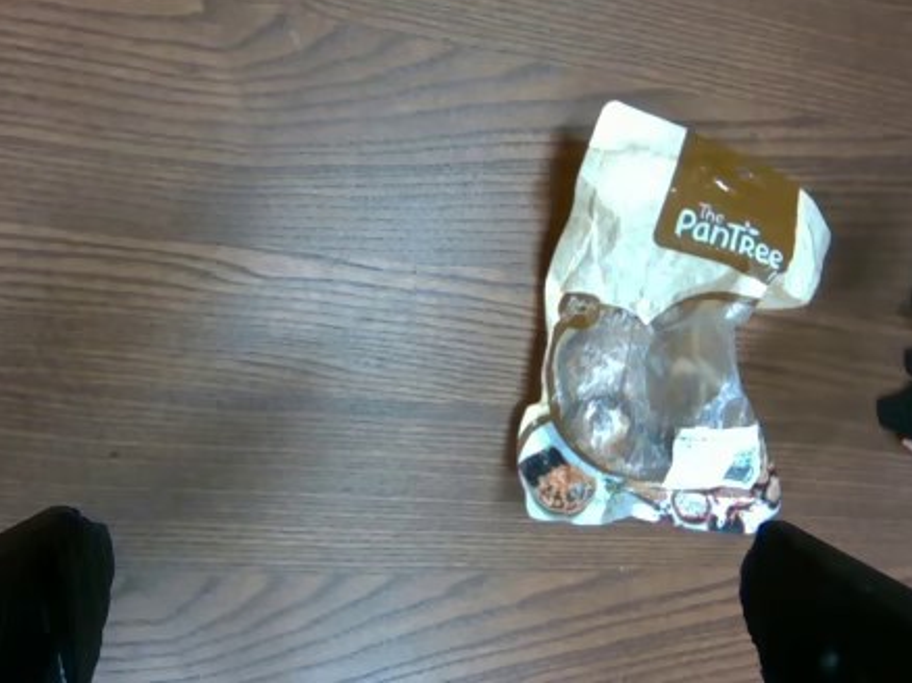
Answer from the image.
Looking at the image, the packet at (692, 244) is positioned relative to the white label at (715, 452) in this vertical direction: up.
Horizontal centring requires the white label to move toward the left.
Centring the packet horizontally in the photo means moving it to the left.
